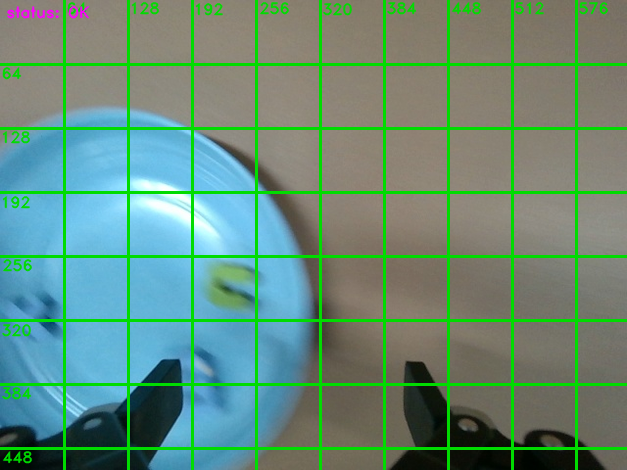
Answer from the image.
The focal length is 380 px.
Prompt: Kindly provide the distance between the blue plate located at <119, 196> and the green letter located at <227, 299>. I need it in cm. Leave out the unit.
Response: 8.3

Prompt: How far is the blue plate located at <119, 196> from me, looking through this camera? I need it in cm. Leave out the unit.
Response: 20.6

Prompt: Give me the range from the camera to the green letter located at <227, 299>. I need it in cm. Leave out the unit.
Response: 19.8

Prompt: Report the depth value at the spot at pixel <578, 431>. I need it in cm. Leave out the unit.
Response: 19.2

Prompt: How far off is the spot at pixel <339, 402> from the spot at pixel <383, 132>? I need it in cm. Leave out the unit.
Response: 14.5

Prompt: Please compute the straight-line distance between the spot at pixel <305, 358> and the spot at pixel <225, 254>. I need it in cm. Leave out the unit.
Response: 7.0

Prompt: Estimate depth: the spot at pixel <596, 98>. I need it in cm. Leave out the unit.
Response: 17.9

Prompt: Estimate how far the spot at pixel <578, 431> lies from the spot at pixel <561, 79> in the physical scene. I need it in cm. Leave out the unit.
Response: 17.6

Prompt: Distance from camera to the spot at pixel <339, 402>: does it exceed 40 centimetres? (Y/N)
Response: N

